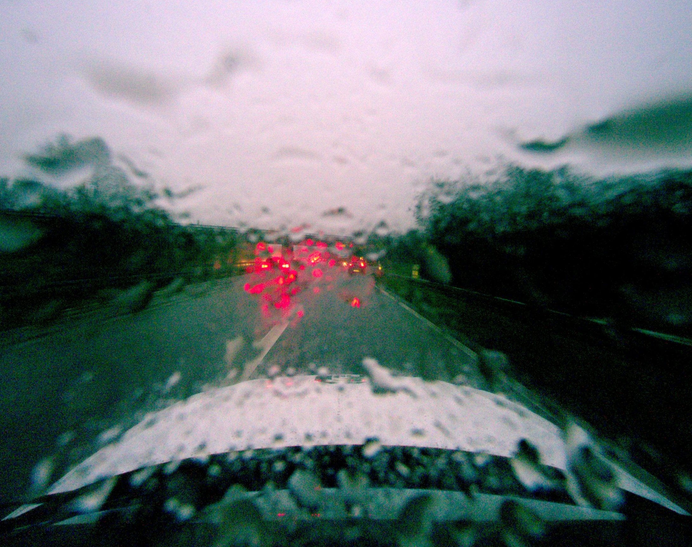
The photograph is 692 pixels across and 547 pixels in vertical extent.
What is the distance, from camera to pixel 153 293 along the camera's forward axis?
45.6ft

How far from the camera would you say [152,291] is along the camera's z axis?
14.7 meters

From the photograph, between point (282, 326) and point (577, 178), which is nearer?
point (282, 326)

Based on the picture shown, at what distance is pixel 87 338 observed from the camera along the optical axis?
5.95 meters

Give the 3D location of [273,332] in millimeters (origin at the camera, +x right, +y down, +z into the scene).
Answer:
(-1519, 1216, 6466)

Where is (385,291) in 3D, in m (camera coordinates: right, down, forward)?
(1.82, 0.81, 14.44)

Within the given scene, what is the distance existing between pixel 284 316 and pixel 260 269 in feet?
32.0

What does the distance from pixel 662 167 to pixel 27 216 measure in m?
66.7

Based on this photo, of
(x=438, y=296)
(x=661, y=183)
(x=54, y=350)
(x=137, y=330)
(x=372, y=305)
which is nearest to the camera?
(x=54, y=350)

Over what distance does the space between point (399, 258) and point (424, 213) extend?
73.5 feet

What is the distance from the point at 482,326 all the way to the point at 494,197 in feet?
79.8

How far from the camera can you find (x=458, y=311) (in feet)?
28.4

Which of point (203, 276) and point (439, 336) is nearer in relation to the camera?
point (439, 336)

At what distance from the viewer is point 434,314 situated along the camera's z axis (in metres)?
8.19

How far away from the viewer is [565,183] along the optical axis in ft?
39.8

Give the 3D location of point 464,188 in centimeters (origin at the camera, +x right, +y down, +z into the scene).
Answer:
(990, -698, 2556)

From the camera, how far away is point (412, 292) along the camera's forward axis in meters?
13.1

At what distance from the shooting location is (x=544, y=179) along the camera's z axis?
22756 mm

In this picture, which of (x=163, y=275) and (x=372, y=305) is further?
(x=163, y=275)

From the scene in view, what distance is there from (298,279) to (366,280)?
42676 millimetres

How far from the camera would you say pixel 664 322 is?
933 centimetres

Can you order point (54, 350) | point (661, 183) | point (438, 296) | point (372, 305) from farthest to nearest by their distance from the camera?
point (661, 183), point (438, 296), point (372, 305), point (54, 350)

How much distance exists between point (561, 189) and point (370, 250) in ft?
155
